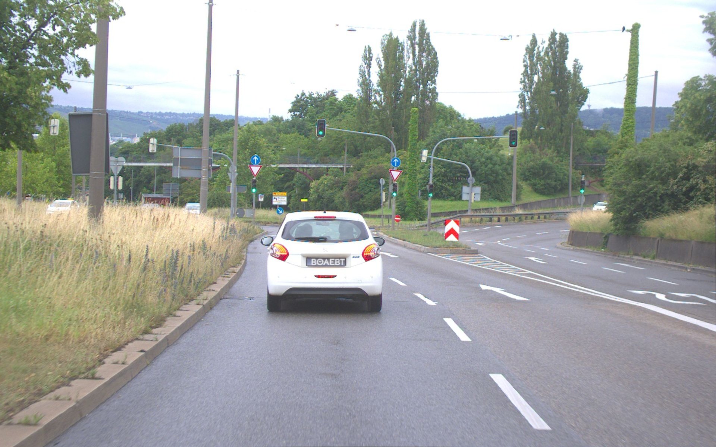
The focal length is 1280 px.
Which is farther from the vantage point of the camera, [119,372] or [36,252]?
[36,252]

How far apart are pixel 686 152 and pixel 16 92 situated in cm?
3641

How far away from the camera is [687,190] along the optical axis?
53.4 metres

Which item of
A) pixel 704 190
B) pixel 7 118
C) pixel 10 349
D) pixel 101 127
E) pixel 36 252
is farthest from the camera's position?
pixel 704 190

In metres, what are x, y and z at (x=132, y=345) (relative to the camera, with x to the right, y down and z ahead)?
(-2.15, 1.21, 12.26)

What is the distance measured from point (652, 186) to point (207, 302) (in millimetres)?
38784

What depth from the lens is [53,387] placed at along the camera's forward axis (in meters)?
9.49

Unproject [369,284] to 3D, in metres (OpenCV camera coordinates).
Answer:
(0.18, 0.88, 17.44)

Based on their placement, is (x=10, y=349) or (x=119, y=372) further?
(x=10, y=349)

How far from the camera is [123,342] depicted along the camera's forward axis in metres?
11.9

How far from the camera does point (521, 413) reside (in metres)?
9.67

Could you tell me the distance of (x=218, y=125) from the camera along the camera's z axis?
2570 inches

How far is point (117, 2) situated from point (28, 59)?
221cm

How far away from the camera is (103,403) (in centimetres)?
934

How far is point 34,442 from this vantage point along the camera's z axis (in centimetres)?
759

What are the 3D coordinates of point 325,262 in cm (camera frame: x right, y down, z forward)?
(-41, 58, 1745)

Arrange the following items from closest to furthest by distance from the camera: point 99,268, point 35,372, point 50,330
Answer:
point 35,372
point 50,330
point 99,268

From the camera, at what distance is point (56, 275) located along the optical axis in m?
17.0

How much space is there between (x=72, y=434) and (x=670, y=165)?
47.5m

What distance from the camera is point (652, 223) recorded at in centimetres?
5336

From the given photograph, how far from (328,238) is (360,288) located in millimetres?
812

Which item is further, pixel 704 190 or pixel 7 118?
pixel 704 190

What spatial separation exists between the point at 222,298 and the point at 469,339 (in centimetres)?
538
